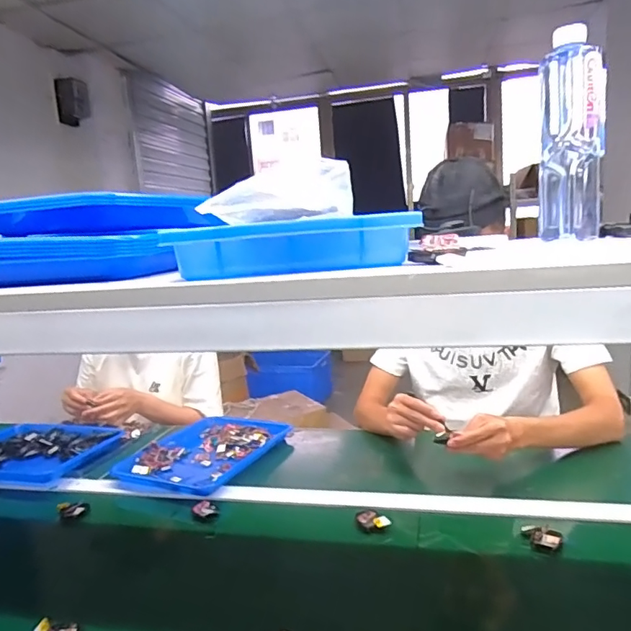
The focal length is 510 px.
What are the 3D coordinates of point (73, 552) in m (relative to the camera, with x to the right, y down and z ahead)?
(-0.749, 0.731, 1.578)

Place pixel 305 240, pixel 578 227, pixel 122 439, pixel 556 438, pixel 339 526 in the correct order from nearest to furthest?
pixel 305 240, pixel 578 227, pixel 339 526, pixel 556 438, pixel 122 439

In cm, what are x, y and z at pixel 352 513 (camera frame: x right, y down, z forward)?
(5.7, 30.3, 78.2)

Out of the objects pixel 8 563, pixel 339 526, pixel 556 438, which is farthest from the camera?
pixel 8 563

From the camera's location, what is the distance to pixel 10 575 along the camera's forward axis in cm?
151.0

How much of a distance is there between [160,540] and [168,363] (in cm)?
46.5

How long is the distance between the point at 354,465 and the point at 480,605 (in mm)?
433

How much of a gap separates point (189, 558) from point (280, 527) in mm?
637

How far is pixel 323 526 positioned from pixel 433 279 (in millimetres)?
549

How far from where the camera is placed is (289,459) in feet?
3.366

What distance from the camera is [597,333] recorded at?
0.347m

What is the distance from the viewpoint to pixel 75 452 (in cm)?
100.5

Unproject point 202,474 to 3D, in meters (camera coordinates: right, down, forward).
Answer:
(-0.210, 0.294, 0.945)

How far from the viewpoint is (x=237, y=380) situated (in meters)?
2.796

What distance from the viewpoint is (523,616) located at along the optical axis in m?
1.101

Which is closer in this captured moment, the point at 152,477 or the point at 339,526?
the point at 339,526

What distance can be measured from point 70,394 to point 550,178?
1.108 meters

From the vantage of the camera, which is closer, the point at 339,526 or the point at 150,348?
the point at 150,348

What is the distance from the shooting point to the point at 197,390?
51.15 inches

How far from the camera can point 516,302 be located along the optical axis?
354 millimetres

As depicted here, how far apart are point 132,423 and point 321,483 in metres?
0.501

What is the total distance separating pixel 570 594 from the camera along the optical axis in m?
1.096

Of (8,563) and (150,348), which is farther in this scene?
(8,563)
